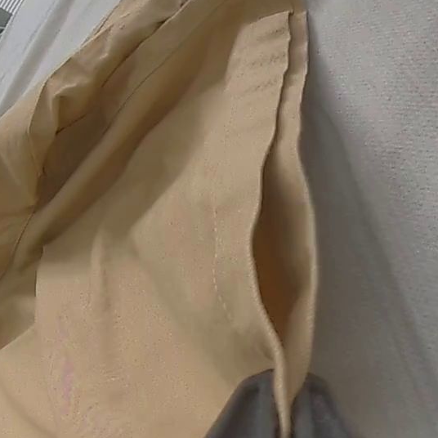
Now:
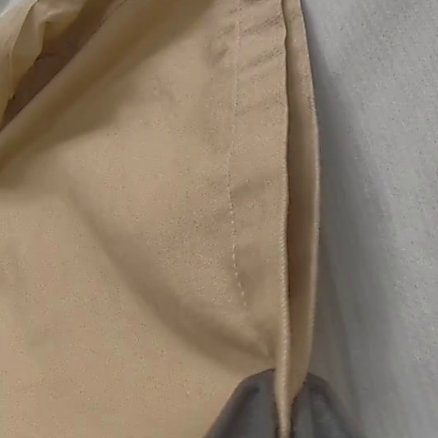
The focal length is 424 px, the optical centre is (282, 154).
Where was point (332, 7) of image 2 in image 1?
[375, 76]
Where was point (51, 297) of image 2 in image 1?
[133, 407]
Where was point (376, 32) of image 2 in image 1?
[428, 99]
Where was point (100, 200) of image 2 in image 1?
[168, 305]
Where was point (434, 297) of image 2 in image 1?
out of view
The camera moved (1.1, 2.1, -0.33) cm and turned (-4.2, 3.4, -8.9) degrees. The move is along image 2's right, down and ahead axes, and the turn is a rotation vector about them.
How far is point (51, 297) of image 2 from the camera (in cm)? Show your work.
In image 1: (133, 407)
Lens distortion: too large to triangulate
Estimated depth ≈ 15.5 cm
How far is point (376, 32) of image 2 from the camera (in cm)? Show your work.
In image 1: (428, 99)
Lens distortion: too large to triangulate
Estimated depth ≈ 14.0 cm
